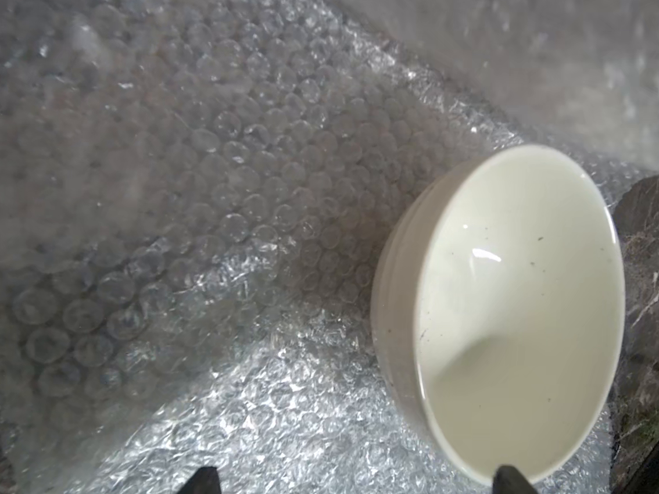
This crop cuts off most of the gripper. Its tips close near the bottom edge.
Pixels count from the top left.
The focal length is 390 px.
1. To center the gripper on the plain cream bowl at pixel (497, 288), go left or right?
Easy: right.
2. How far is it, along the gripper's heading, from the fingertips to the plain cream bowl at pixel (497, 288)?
4.0 in ahead.
